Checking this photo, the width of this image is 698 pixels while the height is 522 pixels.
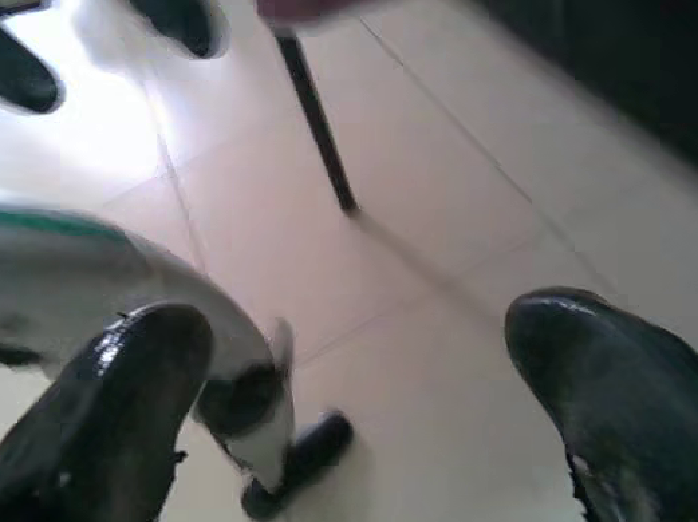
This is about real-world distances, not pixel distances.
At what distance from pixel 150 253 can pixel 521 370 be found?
0.28 meters

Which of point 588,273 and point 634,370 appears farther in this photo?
point 588,273

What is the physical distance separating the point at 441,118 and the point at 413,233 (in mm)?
301

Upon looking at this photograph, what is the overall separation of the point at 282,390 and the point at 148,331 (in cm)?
40.0

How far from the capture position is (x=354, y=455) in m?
0.78

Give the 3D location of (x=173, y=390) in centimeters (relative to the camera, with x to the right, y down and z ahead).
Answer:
(-2.8, 2.1, 8.6)

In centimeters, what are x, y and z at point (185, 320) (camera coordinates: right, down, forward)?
(-2.9, 1.1, 9.5)

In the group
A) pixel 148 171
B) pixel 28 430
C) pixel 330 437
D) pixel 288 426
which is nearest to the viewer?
pixel 28 430

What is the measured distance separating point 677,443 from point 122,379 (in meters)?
0.07

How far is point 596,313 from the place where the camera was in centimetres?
8.3

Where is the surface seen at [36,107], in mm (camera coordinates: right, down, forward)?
(-97, -48, 164)

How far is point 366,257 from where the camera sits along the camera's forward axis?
0.97 meters

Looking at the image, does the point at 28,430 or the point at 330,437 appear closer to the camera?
the point at 28,430

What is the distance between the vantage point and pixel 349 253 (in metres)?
0.98

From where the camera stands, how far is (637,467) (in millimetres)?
71

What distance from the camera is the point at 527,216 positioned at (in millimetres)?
953

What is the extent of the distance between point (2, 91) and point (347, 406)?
2.387 ft

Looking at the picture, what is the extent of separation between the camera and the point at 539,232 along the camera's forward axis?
36.72 inches

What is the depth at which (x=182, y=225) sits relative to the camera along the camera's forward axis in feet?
3.58

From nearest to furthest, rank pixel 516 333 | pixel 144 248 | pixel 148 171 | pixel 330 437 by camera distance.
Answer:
pixel 516 333 → pixel 144 248 → pixel 330 437 → pixel 148 171

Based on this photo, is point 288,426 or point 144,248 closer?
point 144,248

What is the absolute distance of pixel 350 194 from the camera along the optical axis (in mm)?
932

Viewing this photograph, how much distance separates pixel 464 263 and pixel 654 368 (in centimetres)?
87.0
